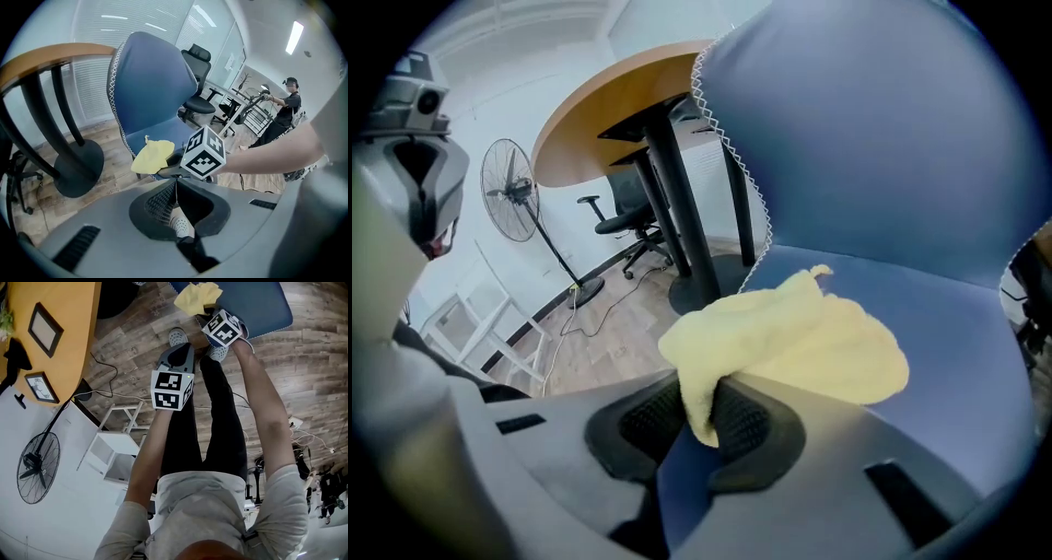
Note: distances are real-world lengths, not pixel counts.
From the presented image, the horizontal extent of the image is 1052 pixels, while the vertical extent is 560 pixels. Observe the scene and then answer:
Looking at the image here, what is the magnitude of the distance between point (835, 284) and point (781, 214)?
0.337ft

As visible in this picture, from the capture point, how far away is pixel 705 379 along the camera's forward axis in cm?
9.4

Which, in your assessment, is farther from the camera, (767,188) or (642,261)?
(642,261)

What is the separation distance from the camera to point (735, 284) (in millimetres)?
840

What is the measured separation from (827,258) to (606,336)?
94.9 cm

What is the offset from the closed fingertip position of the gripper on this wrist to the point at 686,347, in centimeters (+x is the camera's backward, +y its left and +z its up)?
(-0.1, 0.3, 1.2)

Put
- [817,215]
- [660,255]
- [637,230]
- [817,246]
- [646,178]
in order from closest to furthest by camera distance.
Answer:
[817,215], [817,246], [646,178], [637,230], [660,255]

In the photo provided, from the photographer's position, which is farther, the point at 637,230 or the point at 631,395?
the point at 637,230

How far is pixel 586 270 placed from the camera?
1385mm

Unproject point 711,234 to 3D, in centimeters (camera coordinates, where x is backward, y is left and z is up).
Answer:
(-150.4, -8.9, 47.9)

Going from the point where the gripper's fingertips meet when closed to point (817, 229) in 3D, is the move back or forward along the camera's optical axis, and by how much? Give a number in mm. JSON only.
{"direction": "forward", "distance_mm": 60}

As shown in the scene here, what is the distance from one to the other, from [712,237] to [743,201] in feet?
2.582

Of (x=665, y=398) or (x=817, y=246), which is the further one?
(x=817, y=246)

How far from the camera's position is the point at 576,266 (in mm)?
1316

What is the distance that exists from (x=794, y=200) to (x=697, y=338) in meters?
0.180

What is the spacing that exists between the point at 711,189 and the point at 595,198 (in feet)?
2.977

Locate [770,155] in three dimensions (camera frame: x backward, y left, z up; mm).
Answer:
(-140, -72, 138)

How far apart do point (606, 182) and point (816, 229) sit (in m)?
1.750

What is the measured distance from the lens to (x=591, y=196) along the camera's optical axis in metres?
1.018

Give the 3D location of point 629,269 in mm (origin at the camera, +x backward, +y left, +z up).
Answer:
(-1344, 619, 139)

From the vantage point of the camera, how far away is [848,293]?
130 mm

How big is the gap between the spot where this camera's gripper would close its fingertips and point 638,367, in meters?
0.621

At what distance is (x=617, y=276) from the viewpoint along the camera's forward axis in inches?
51.59

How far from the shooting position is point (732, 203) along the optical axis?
1173 mm

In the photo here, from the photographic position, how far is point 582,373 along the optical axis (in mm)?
627

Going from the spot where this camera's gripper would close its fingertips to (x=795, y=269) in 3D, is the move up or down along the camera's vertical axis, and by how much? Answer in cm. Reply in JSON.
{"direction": "up", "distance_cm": 7.2}

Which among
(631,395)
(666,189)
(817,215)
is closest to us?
(631,395)
